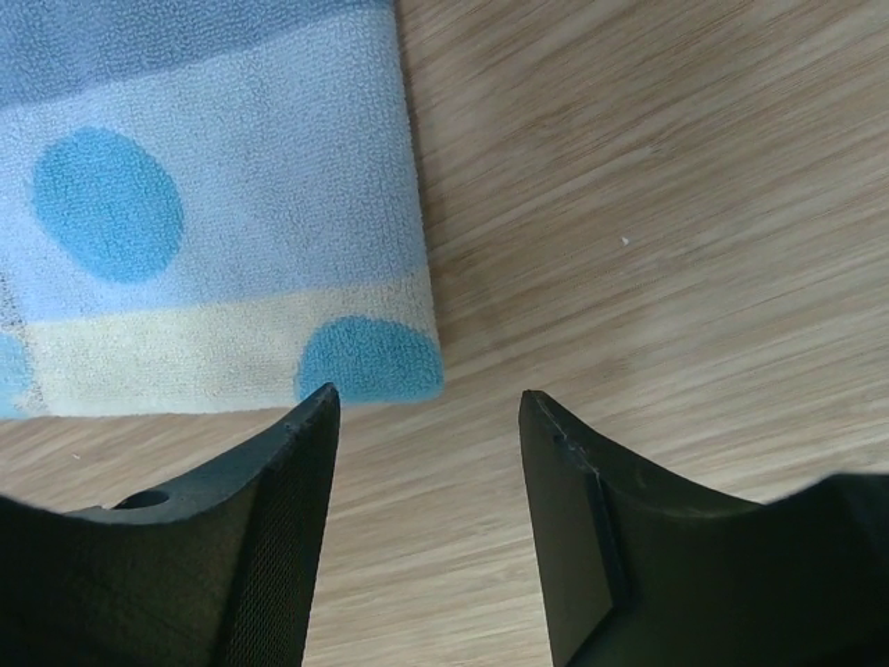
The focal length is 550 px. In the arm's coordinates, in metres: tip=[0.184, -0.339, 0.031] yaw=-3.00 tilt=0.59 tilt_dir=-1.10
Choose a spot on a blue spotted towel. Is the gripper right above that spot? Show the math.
Blue spotted towel: pixel (211, 243)
Going straight down, the gripper lands at: (437, 395)
Error right in the image ≈ -0.065 m
Error up in the image ≈ 0.041 m
Image right, in the arm's axes = (cos(yaw), sin(yaw)) = (cos(-3.00), sin(-3.00)) = (-0.990, -0.141)
Image up, in the arm's axes = (-sin(yaw), cos(yaw)) = (0.141, -0.990)
Move = error right · image right + error up · image up = -0.065 · (-0.990, -0.141) + 0.041 · (0.141, -0.990) = (0.070, -0.031) m
Goal = tip + move = (0.184, -0.339) + (0.070, -0.031) = (0.254, -0.370) m
Length of the move = √(0.070² + (-0.031)²) = 0.077 m
Lined up (within 0.02 m)? 0.077 ≥ 0.02, so no
